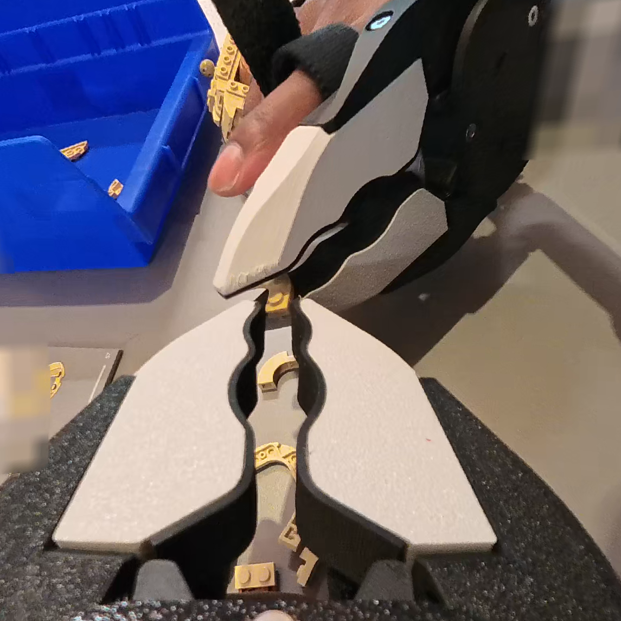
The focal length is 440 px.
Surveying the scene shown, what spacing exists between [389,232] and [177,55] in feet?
0.97

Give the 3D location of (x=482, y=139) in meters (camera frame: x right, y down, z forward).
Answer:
(0.062, -0.061, 0.169)

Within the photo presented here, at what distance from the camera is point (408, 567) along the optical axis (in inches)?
2.36

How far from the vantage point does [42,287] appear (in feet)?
0.95

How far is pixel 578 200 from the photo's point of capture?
0.25m

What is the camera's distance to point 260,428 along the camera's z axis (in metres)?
0.20

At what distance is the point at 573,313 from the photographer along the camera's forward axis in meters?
0.21

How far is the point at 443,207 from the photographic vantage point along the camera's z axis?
0.18 metres

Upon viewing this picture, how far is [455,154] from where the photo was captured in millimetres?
167

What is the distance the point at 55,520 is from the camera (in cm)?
6.0

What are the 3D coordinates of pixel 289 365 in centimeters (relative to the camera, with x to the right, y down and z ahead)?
(-1.1, 2.8, 21.8)

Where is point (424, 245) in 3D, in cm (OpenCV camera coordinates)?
(4.4, -2.4, 17.7)

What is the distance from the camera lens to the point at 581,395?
0.19 m

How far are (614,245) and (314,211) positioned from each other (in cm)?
17.7

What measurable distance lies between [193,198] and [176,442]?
0.27m
